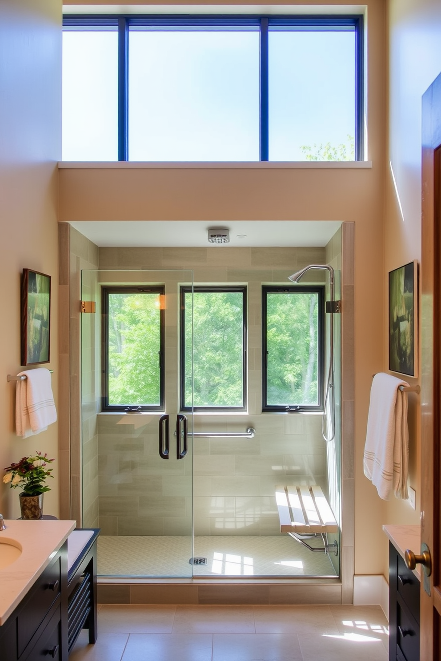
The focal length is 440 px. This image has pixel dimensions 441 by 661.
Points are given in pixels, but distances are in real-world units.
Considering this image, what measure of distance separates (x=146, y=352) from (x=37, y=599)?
1522 millimetres

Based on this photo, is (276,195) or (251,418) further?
(251,418)

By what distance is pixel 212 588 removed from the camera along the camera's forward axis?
262cm

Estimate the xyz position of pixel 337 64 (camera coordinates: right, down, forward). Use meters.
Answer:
(0.74, -1.68, 2.79)

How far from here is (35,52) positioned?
2264 millimetres

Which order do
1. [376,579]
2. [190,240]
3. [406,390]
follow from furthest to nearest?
1. [190,240]
2. [376,579]
3. [406,390]

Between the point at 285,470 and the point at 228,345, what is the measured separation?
0.96 metres

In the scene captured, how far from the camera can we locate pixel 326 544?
2787 mm

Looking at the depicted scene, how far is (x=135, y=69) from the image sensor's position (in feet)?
9.27

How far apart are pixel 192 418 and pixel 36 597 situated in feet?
4.78

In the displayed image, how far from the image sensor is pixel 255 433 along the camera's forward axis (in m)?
3.25

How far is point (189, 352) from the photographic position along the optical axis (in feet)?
9.31

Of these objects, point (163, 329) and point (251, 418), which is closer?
point (163, 329)

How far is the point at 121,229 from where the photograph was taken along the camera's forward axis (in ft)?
9.22

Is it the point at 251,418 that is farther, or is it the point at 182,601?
the point at 251,418

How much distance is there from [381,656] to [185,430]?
153 cm

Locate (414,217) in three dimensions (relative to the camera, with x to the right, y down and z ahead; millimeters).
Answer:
(924, -538, 2100)

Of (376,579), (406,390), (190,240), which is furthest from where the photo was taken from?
(190,240)

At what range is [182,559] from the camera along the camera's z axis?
2.74 meters

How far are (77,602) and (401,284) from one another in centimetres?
219

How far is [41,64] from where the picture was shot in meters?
2.34

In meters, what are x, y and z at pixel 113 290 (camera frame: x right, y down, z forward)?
(-0.66, -0.25, 2.74)

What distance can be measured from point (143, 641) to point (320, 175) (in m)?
2.74
